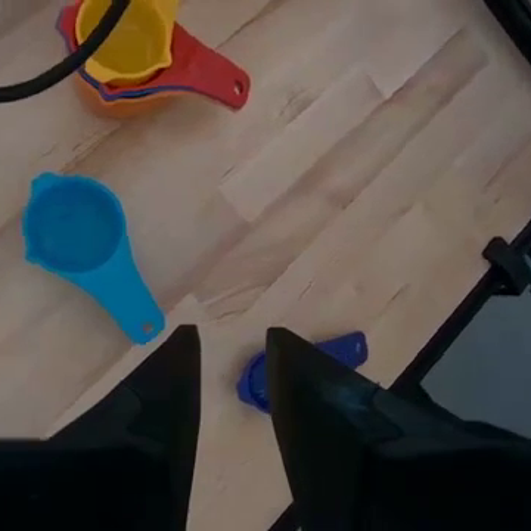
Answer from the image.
Comparing distances from the fingertips to the yellow cup at (132, 53) and to the handle at (115, 286), the shorter one belongs to the handle.
Aligning the TCP with the light blue cup at (73, 216) requires a shift to the left.
In the gripper's forward direction, the gap from the tips to the light blue cup at (73, 216) measures 25.4 centimetres.
